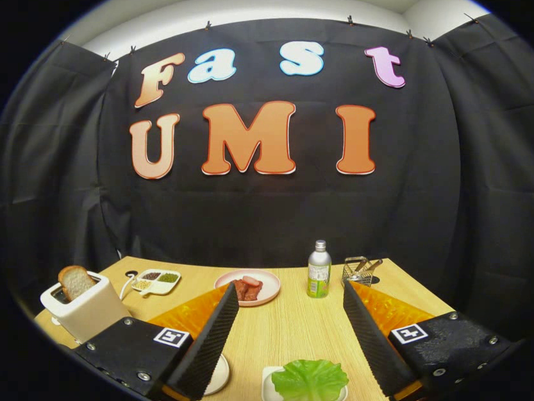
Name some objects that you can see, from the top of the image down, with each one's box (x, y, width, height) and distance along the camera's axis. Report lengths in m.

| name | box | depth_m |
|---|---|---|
| orange letter | [135, 53, 50, 55] | 0.728 |
| orange letter | [201, 101, 95, 74] | 0.756 |
| orange letter | [336, 105, 40, 70] | 0.770 |
| orange letter | [129, 114, 51, 65] | 0.824 |
| green and white bottle | [308, 240, 23, 58] | 0.523 |
| metal wire basket | [342, 256, 40, 30] | 0.574 |
| pink round plate | [214, 269, 67, 38] | 0.605 |
| white divided sauce tray | [131, 269, 50, 25] | 0.534 |

